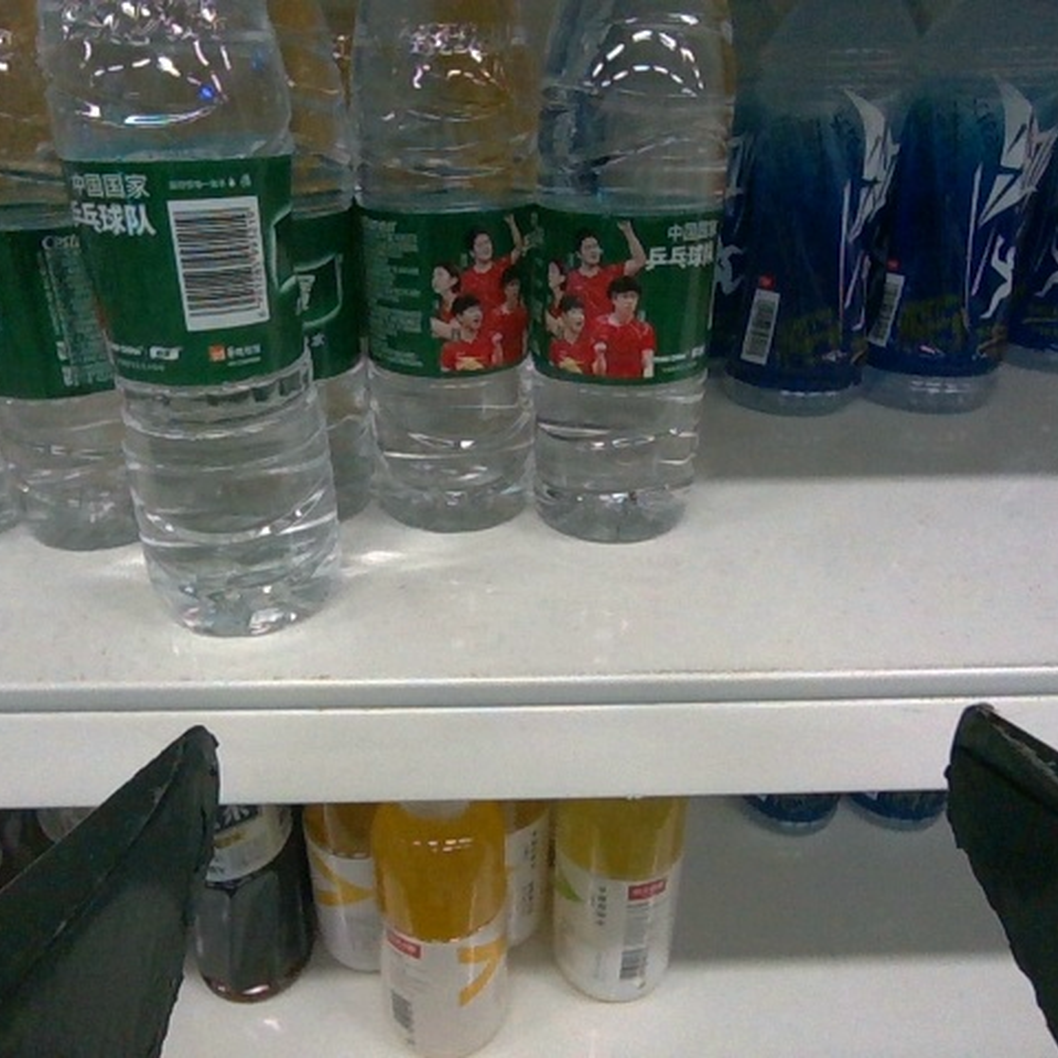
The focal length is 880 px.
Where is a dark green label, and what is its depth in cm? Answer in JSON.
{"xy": [181, 241], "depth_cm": 21.1}
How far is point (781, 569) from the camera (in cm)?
31.1
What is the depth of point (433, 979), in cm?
41.1
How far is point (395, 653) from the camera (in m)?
0.269
